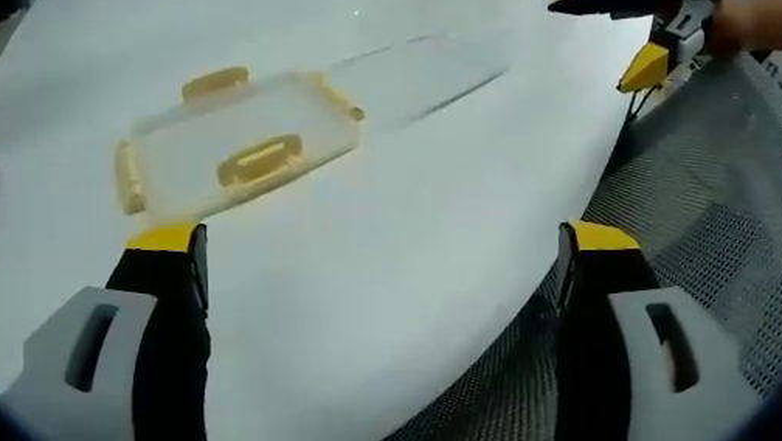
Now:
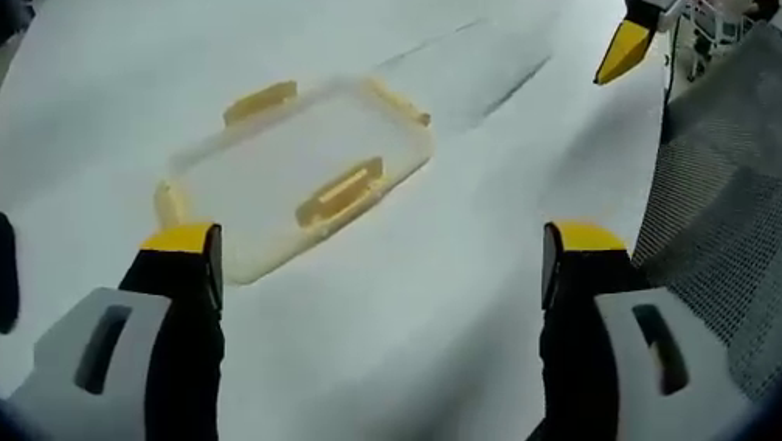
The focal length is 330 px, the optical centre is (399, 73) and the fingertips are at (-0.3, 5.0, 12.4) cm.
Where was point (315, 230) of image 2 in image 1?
[235, 192]
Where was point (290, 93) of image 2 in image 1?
[242, 79]
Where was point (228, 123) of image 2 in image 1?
[186, 98]
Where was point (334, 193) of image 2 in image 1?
[251, 158]
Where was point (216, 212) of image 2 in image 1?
[161, 170]
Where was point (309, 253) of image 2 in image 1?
[228, 212]
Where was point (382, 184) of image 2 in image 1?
[302, 161]
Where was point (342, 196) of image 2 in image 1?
[259, 162]
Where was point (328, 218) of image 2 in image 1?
[247, 181]
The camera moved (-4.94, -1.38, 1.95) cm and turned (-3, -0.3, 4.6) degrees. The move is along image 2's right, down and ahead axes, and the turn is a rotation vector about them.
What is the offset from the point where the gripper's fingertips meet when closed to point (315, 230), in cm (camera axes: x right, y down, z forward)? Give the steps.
Same point in image 1: (235, 192)
Lens distortion: too large to triangulate
Depth by eye ≈ 16.3 cm
Right of the camera ≈ -4.6 cm
Down from the camera ≈ 8.6 cm
From the fingertips = (right, down, depth) - fingertips = (-4.6, 8.6, 16.3) - (-0.3, 5.0, 12.4) = (-4.3, 3.6, 3.9) cm
Between the fingers? no
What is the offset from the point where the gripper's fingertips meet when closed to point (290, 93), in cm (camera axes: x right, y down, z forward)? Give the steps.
Same point in image 1: (242, 79)
Lens distortion: too large to triangulate
Depth by eye ≈ 24.1 cm
Right of the camera ≈ -8.2 cm
Down from the camera ≈ 1.5 cm
From the fingertips = (right, down, depth) - fingertips = (-8.2, 1.5, 24.1) - (-0.3, 5.0, 12.4) = (-7.9, -3.5, 11.7) cm
Between the fingers? no
